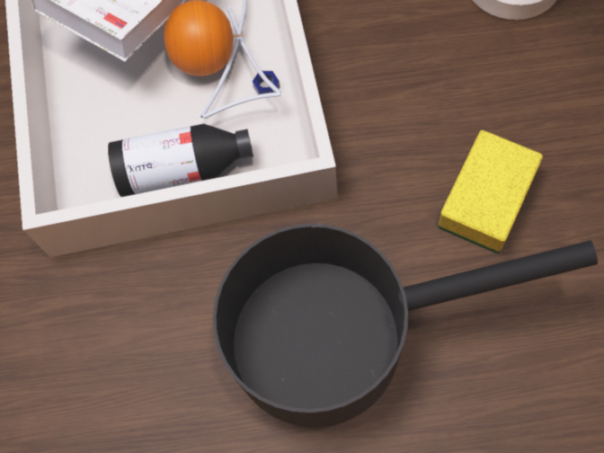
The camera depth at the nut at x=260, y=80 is 93 centimeters.
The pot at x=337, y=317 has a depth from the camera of 82 centimeters.
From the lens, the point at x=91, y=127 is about 92 centimeters away.
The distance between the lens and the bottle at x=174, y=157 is 84 centimeters.
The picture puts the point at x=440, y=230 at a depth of 86 centimeters.
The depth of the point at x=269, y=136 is 91 centimeters.
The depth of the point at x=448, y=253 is 85 centimeters.
